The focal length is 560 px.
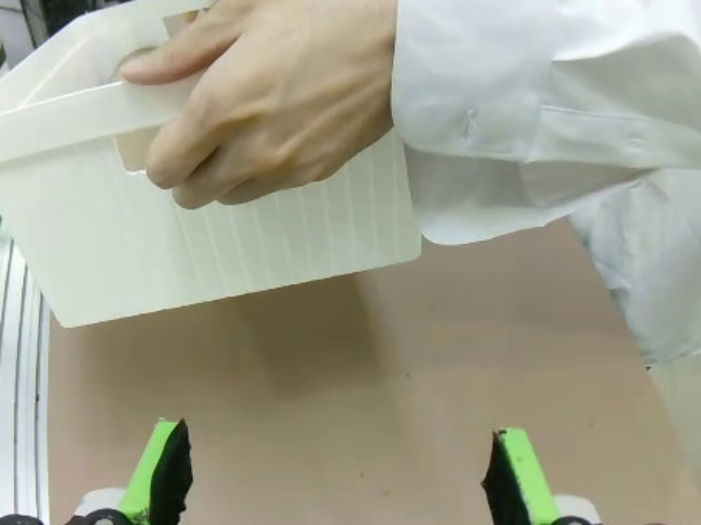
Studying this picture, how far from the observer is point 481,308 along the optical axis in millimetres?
567

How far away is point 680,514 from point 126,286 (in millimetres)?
535

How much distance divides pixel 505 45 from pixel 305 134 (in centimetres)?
9.9

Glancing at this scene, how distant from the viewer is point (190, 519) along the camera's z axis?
0.422m

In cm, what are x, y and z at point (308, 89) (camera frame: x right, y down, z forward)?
(-1.7, -7.5, 23.4)

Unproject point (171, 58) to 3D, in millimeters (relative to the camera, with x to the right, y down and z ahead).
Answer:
(-87, -102, 254)

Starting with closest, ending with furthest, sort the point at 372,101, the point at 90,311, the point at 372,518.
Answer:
the point at 372,101
the point at 90,311
the point at 372,518

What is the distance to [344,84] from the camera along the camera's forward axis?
0.778 feet

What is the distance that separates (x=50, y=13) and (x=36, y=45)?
0.189 m

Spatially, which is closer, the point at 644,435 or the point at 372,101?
the point at 372,101

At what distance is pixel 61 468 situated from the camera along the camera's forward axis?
0.434 metres

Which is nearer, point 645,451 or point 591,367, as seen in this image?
point 645,451

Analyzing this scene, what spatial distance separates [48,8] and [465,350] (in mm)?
2497

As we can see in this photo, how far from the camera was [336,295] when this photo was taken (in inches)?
22.27

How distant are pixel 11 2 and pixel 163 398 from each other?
231.5cm

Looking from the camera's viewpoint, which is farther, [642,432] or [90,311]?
[642,432]

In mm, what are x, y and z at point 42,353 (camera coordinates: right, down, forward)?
(-400, 120, 644)

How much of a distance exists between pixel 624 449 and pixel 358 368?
27.6 cm

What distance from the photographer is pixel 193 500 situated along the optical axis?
432 mm

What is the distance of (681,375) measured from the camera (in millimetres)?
1542

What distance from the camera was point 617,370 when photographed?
1.737 ft

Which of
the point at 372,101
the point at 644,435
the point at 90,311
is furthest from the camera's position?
the point at 644,435

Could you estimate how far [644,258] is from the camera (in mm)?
566
